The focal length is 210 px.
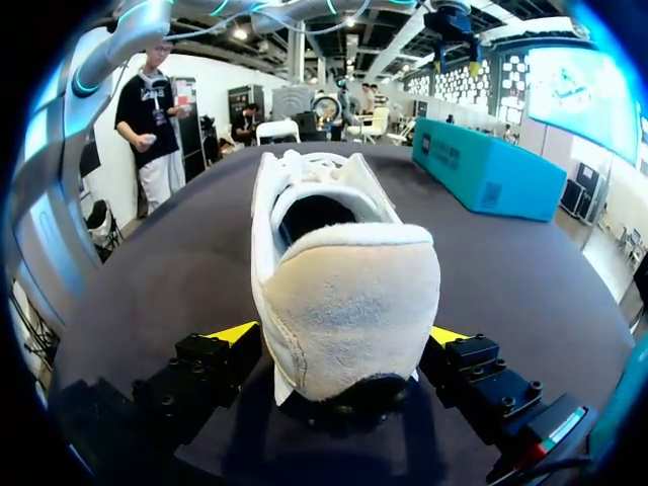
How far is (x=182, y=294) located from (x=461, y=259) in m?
0.315

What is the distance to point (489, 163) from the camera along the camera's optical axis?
268mm

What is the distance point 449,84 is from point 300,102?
4.813 meters

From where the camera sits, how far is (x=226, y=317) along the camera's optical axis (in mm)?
160

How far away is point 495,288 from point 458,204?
0.706ft

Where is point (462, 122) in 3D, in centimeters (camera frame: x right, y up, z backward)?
(331.3, 339.3, -424.5)

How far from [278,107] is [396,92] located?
12.785ft

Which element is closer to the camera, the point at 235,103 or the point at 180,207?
the point at 180,207

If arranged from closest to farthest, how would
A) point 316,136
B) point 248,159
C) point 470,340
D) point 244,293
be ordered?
point 470,340 → point 244,293 → point 248,159 → point 316,136

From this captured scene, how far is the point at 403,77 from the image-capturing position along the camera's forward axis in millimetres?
4684

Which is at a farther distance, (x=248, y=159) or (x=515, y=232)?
(x=248, y=159)

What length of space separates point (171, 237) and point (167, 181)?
46.09 inches

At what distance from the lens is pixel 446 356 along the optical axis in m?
0.072

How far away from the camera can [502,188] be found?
29.3cm

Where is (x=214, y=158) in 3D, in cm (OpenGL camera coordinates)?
(-206.7, 150.8, -288.8)

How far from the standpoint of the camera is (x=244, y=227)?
27.4cm

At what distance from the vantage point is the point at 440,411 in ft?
0.327

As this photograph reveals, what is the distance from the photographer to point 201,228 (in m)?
0.273

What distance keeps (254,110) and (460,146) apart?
3.976 meters

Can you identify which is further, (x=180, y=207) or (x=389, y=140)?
(x=389, y=140)

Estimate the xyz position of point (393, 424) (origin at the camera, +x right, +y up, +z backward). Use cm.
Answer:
(3.5, -11.1, -9.7)

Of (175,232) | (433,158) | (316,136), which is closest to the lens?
(175,232)

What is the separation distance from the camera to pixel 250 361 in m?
0.099
